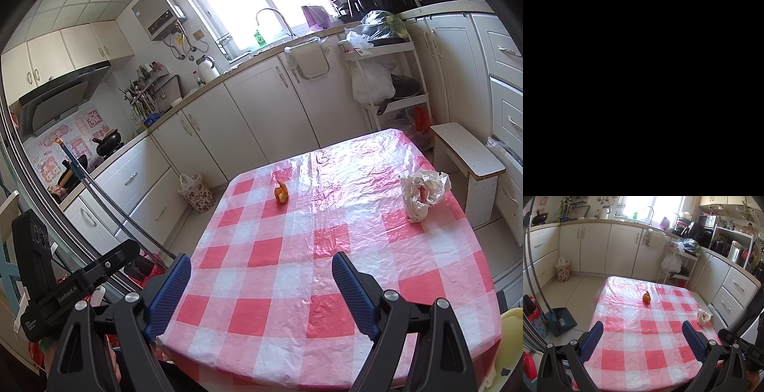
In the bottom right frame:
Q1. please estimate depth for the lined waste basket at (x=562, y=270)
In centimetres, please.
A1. It's about 88.1cm away.

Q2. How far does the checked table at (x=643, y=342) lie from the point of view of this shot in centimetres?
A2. Depth: 25.8cm.

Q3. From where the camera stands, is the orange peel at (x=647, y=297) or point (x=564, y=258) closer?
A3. The orange peel at (x=647, y=297) sits closer.

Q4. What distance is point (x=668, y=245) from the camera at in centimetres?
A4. Estimated at 105.2cm.

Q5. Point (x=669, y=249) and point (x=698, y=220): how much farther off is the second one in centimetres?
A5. Roughly 17.8cm.

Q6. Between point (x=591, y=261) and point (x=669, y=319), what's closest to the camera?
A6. Point (x=669, y=319), I think.

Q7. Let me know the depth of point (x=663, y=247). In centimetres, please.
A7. It's 110.3cm away.

